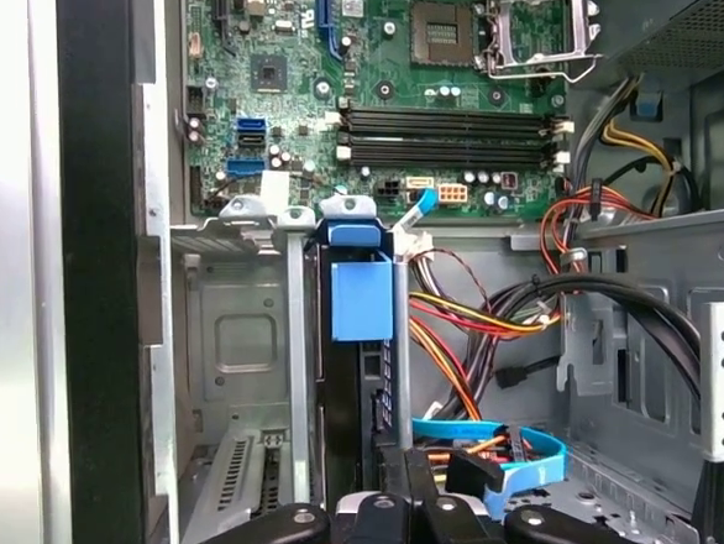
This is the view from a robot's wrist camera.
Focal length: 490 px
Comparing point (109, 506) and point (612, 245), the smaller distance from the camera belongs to point (109, 506).
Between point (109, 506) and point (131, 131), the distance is 10.4cm.
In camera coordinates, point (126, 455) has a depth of 13.5cm.
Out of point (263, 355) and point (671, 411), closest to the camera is point (671, 411).
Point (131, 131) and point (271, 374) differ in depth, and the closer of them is point (131, 131).
